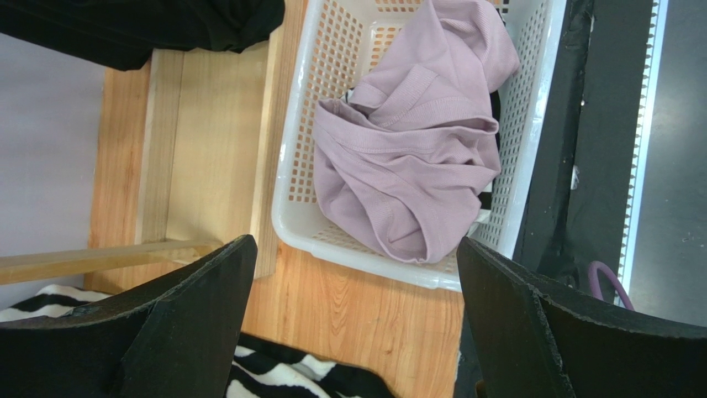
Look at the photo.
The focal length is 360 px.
Where is the zebra-print fabric at (276, 372) relative to the mauve garment at (409, 163) in the image, left or right?
left
Against the basket at (352, 26), is the mauve garment at (409, 163) down or up in the picture?
down
In the photo, compared with the basket at (352, 26), is the zebra-print fabric at (276, 372) down or up?
down
Compared with the basket at (352, 26), is the gripper farther left?
No
